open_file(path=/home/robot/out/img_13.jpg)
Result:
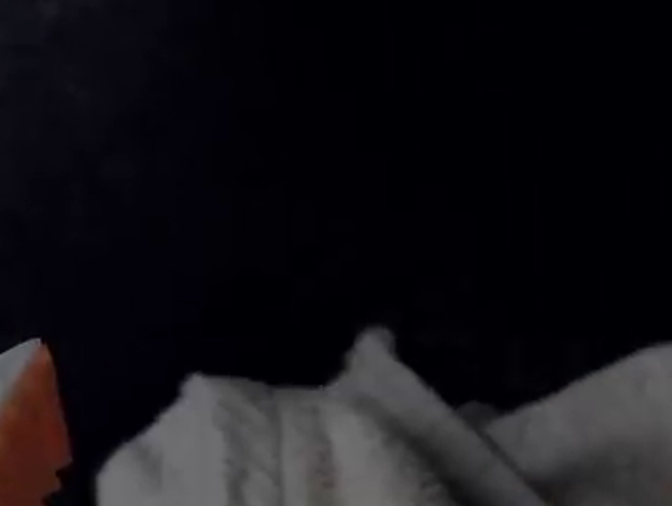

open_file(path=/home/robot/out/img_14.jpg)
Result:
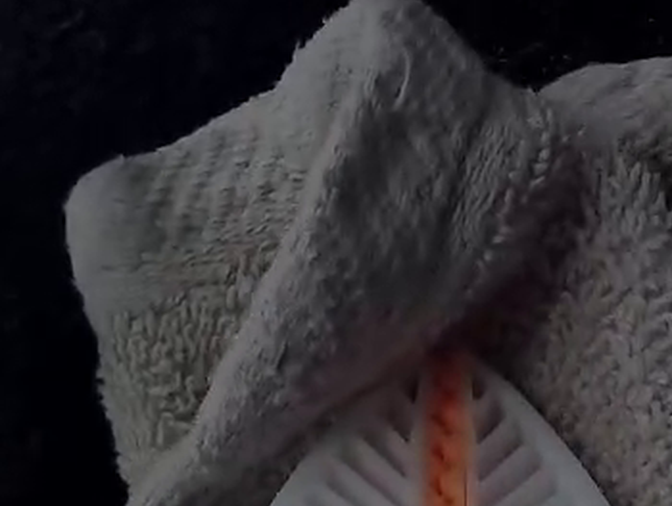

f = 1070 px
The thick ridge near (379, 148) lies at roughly 4.2 inches from the camera.
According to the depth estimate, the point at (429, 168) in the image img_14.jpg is 4.3 inches from the camera.
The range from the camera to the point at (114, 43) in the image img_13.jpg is 13.4 inches.
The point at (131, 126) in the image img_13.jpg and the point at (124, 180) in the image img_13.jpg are 0.7 inches apart.
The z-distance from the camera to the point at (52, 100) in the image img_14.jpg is 7.2 inches.
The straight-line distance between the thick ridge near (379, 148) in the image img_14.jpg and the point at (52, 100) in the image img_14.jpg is 3.7 inches.
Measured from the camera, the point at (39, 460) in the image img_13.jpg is 4.7 inches away.
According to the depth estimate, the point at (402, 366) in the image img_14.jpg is 4.6 inches from the camera.
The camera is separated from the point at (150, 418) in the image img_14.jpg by 5.0 inches.
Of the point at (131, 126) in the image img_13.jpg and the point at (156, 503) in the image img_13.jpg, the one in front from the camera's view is the point at (156, 503) in the image img_13.jpg.
